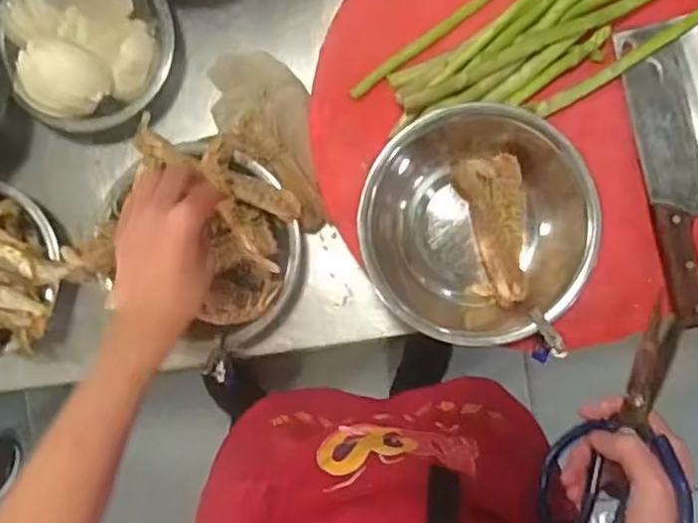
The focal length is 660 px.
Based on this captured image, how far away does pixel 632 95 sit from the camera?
0.624 metres

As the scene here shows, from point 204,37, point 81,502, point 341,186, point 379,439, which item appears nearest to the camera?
point 81,502

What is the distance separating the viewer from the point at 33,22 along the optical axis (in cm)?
71.1

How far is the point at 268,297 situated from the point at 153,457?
995mm

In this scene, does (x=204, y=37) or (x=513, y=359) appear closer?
(x=204, y=37)

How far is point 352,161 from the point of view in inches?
25.53

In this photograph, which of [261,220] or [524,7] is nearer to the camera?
[524,7]

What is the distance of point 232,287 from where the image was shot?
0.659 metres

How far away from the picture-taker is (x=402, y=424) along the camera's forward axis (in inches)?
24.51

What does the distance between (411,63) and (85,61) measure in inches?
13.43

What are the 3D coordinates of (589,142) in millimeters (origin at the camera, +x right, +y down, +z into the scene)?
(232, -115, 634)

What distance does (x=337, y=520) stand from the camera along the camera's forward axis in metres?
0.489

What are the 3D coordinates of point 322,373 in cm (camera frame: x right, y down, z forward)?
(-6.4, 26.9, 157.2)

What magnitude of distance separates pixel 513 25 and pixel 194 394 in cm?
118.3

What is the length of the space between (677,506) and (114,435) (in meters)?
0.378

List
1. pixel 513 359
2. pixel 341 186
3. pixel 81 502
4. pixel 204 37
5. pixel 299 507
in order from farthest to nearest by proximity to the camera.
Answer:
pixel 513 359 > pixel 204 37 > pixel 341 186 > pixel 299 507 > pixel 81 502

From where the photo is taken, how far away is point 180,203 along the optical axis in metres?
0.515

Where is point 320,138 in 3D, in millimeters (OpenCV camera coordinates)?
(-29, -123, 661)

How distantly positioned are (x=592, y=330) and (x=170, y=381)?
113.9 centimetres

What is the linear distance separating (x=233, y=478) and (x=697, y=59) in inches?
23.65

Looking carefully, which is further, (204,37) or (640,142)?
(204,37)

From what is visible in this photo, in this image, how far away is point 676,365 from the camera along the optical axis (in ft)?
5.330

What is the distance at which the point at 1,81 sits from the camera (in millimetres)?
727
